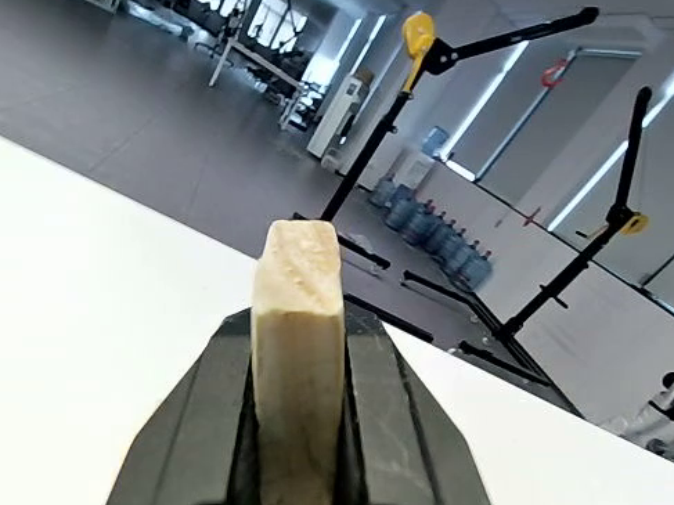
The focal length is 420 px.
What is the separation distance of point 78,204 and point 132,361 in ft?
0.599

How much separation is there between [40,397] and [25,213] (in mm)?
172

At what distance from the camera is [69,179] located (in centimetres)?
38.1

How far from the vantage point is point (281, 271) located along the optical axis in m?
0.068

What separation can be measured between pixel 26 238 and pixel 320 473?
1.019ft

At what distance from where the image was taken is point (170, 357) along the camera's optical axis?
0.883ft

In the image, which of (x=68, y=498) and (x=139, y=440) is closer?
(x=139, y=440)

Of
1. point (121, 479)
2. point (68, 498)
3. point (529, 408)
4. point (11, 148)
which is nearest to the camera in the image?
point (121, 479)

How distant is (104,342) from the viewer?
24.8 centimetres

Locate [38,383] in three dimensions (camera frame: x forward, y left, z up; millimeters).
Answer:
(202, 152, -67)

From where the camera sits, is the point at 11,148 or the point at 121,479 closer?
the point at 121,479

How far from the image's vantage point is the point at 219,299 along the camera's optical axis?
358 millimetres

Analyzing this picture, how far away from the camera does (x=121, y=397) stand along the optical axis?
222mm

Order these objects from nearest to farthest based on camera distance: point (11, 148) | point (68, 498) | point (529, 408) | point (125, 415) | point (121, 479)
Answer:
1. point (121, 479)
2. point (68, 498)
3. point (125, 415)
4. point (11, 148)
5. point (529, 408)

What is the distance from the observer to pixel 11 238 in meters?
0.276

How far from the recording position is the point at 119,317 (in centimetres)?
27.2

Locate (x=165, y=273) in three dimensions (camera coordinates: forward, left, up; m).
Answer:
(0.346, 0.145, -0.018)

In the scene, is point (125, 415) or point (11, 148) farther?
point (11, 148)

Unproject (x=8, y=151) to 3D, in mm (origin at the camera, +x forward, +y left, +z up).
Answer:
(361, 290, 90)

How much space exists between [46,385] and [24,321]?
47 mm

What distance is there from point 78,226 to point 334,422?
0.341 meters

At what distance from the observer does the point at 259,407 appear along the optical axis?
6.3 centimetres

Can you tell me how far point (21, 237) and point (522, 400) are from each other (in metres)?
0.600
